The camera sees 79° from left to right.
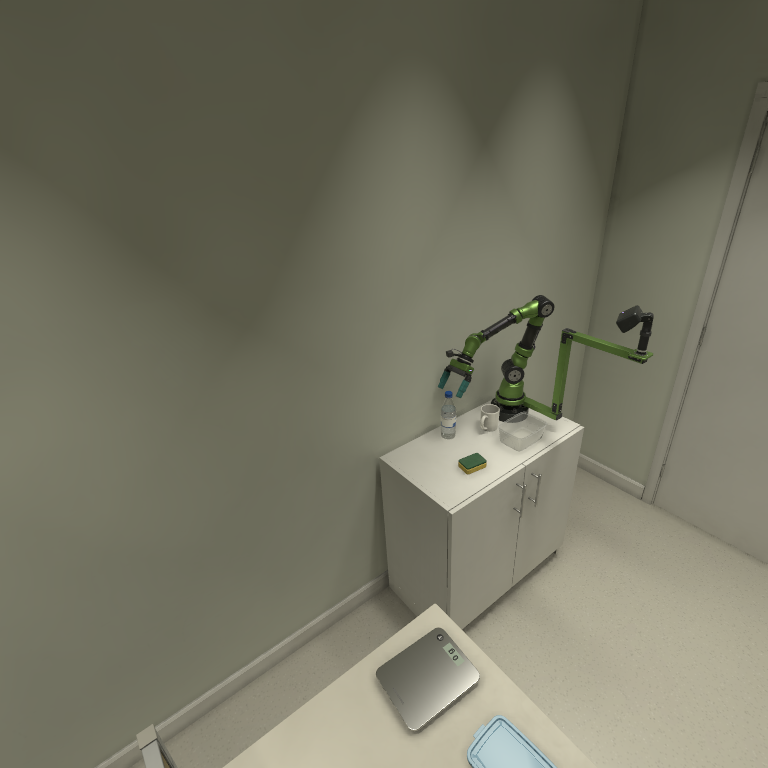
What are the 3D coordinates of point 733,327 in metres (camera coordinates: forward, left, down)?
(2.038, -1.546, -0.250)

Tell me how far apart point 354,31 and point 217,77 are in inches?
16.43

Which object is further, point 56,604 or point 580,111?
point 580,111

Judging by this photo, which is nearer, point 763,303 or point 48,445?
point 48,445

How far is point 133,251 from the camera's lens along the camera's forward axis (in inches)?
43.91

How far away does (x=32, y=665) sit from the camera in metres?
1.331

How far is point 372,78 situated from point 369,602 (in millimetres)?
2117

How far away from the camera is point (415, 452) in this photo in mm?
1907

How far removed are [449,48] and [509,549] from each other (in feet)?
6.132

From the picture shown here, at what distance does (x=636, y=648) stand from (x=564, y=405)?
128.1 cm

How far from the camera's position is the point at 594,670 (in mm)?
1877

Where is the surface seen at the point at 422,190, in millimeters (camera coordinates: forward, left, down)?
(1570, -131, -659)

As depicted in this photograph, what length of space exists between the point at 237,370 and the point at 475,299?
1.037 m

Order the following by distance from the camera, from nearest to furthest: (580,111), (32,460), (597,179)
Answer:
(32,460)
(580,111)
(597,179)

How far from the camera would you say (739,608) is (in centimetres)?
207.3

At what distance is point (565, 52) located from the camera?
1744mm

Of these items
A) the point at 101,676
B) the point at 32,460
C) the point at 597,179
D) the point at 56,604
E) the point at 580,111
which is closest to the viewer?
the point at 32,460

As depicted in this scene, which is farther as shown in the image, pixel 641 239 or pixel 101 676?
pixel 641 239

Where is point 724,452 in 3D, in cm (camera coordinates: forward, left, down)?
(224.3, -165.8, 33.3)

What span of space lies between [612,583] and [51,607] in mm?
2263

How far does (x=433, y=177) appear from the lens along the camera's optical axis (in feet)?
5.178

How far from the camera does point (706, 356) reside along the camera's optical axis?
2.165m

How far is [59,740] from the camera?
58.01 inches
